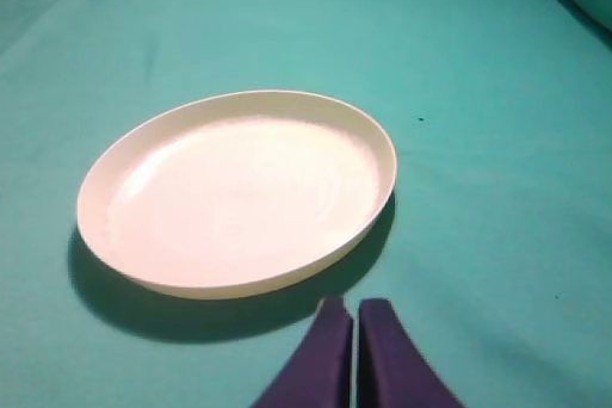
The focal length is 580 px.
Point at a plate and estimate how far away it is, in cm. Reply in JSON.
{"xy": [236, 187], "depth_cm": 35.3}
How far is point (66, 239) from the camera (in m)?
0.331
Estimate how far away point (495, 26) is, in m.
0.488
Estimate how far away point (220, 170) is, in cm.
36.4
